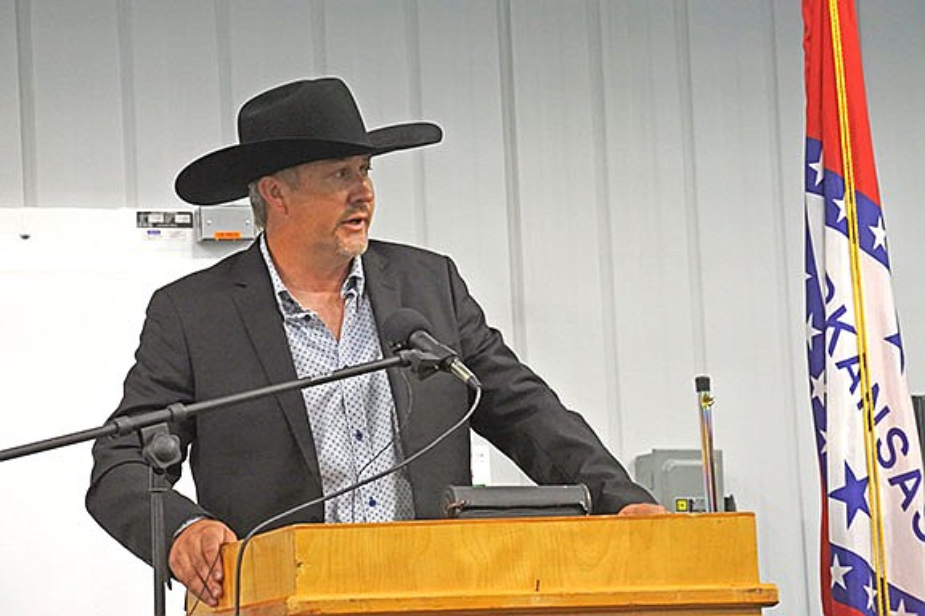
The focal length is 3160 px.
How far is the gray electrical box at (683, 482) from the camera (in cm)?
942.9
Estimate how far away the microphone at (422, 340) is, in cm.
463.7
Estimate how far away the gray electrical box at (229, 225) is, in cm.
911.3
